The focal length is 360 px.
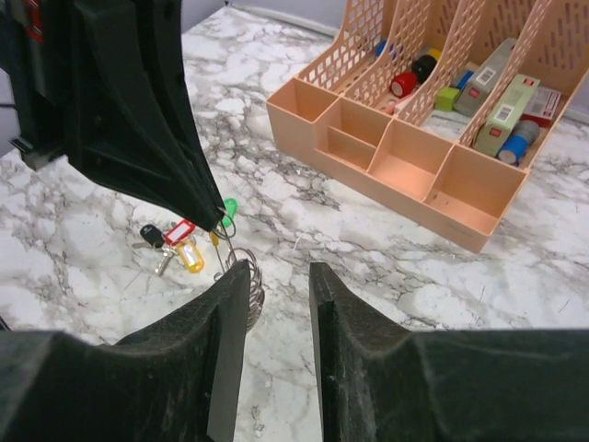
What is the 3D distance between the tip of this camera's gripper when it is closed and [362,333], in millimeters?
76

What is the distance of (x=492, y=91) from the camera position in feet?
1.471

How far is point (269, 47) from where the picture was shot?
719mm

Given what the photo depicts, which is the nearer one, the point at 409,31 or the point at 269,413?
the point at 269,413

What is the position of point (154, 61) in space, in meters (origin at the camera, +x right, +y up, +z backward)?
(-0.065, 0.074, -0.165)

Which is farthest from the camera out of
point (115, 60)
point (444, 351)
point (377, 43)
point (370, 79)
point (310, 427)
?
point (377, 43)

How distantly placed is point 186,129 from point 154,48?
4.1 cm

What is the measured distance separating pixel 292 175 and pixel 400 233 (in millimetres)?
176

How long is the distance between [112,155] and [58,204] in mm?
450

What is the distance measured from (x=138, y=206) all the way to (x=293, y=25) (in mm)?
505

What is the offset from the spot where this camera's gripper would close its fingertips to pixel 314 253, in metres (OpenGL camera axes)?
(0.030, -0.021, -0.307)

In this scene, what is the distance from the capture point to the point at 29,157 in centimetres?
17.6

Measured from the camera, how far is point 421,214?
0.444 m

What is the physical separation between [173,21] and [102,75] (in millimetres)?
44

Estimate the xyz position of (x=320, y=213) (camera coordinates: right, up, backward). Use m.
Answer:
(0.033, 0.013, -0.488)

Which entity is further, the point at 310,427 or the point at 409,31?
the point at 409,31

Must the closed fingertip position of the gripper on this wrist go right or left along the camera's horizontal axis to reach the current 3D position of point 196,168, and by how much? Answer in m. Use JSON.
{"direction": "left", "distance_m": 0.047}

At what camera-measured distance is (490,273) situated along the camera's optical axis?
1.367ft

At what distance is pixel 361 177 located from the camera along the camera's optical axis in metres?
0.472

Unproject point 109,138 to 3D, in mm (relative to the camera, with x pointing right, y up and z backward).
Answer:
(-97, 44, -187)

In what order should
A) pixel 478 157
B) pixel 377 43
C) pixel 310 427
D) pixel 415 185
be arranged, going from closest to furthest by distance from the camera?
pixel 310 427
pixel 478 157
pixel 415 185
pixel 377 43

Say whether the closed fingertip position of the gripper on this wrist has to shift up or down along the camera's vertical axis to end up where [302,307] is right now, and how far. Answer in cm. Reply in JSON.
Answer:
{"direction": "down", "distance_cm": 7.9}

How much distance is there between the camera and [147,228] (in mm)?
501

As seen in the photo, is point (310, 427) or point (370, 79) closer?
point (310, 427)

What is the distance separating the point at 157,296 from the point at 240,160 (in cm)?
23.3

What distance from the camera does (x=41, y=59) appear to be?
5.51 inches

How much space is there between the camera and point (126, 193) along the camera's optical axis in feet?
0.667
